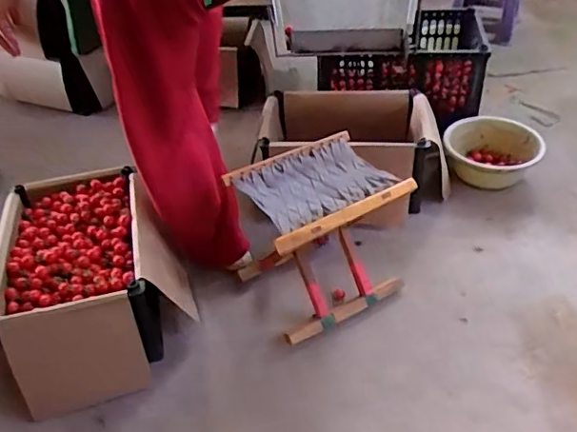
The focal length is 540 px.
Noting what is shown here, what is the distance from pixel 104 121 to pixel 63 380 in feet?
3.539

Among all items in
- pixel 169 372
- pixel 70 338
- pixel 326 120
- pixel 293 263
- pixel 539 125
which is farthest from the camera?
pixel 539 125

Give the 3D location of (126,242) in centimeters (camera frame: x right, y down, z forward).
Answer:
(-33.2, 5.4, 110.6)

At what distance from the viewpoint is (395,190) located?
101.3cm

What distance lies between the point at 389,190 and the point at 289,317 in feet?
1.182

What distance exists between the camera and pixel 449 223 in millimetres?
1377

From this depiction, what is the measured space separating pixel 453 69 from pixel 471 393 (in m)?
0.931

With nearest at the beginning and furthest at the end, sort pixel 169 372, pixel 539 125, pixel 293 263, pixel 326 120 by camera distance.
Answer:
pixel 169 372 → pixel 293 263 → pixel 326 120 → pixel 539 125

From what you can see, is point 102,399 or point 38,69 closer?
point 102,399

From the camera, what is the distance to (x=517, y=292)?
1188 mm

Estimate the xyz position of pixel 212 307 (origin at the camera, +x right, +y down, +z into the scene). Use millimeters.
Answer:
(-165, 200, 1178)

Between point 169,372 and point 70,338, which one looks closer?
point 70,338

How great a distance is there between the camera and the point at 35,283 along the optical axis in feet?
3.383

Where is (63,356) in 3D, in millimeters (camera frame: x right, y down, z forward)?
(-407, 254, 976)

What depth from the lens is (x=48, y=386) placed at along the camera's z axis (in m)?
0.981

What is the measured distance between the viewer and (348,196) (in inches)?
39.86

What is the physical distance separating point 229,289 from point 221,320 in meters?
0.076

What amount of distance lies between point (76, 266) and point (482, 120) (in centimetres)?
114.1

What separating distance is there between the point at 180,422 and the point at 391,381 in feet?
1.352

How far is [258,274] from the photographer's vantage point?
4.036 ft

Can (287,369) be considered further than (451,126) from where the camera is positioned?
No

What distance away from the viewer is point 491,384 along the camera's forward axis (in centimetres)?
102.5

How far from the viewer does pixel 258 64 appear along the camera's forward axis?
72.34 inches
